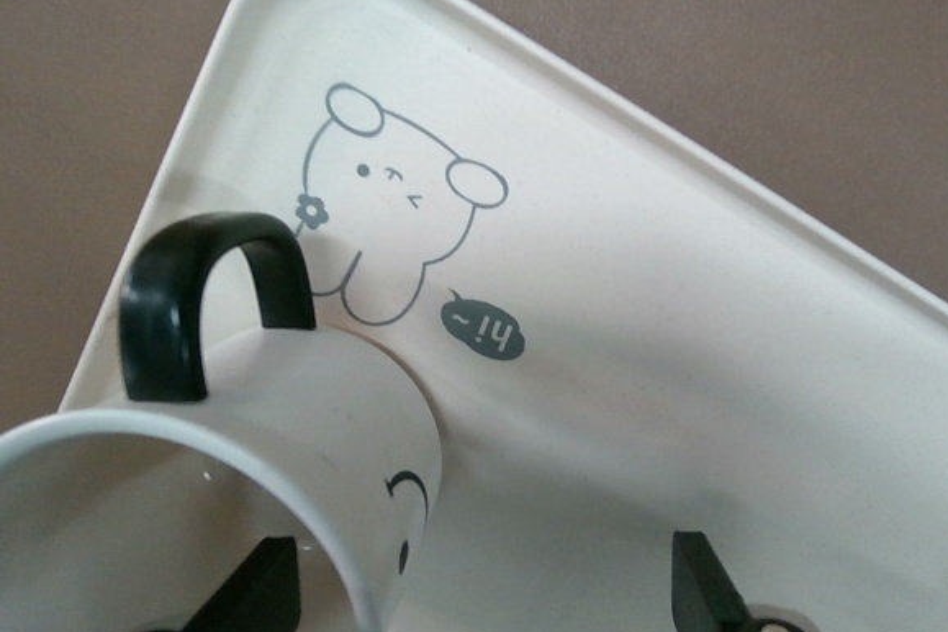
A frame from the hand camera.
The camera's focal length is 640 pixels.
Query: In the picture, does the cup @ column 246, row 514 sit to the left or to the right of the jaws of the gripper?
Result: left
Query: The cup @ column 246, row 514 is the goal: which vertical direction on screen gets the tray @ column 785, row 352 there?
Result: down
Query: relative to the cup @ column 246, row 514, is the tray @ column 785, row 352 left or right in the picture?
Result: right
